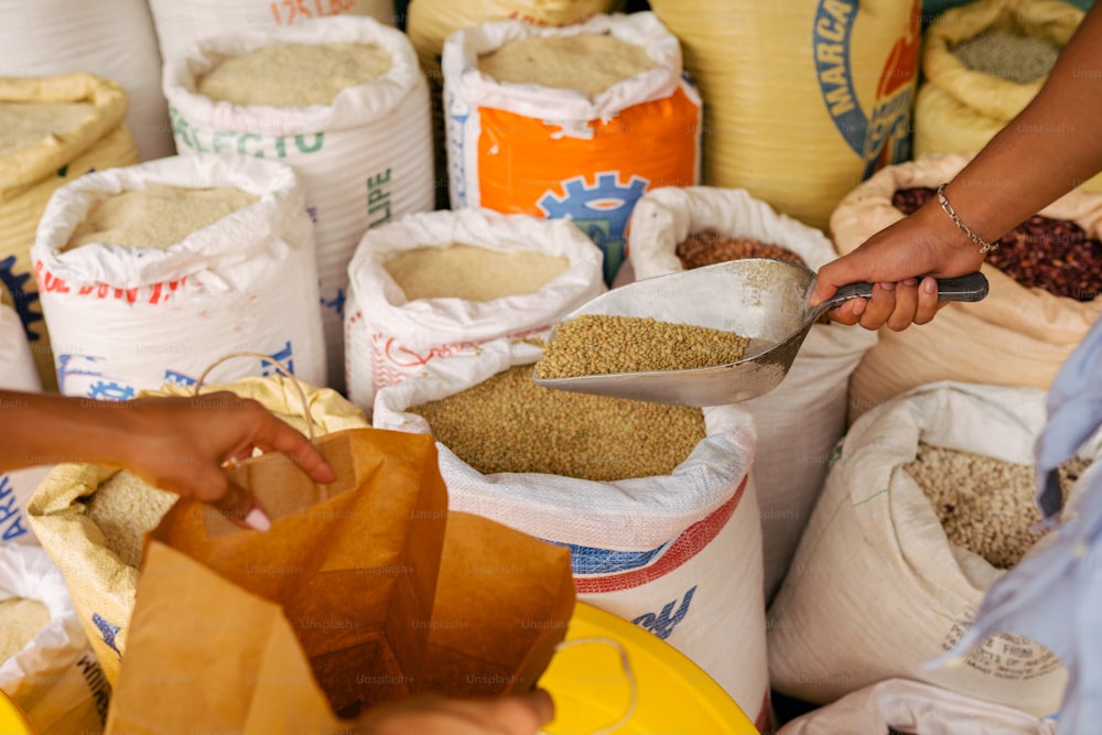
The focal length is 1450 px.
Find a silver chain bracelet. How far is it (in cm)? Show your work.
Pixel: (962, 225)
Edges: (938, 186), (989, 251)
Size in the image = sqrt((989 - 938)^2 + (251 - 186)^2) = 83 px
Physical size: about 6.3 cm
Depth = focal length * physical size / size in the image = 1450 * 6.3 / 83 = 110.1 cm
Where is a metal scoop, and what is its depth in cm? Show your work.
Pixel: (735, 311)
Edges: (533, 374), (980, 274)
Size in the image = sqrt((980 - 533)^2 + (374 - 274)^2) = 458 px
Physical size: about 37.5 cm
Depth = focal length * physical size / size in the image = 1450 * 37.5 / 458 = 118.7 cm
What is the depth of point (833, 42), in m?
1.519
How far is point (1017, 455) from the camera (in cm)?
138.1
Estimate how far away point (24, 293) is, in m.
1.451
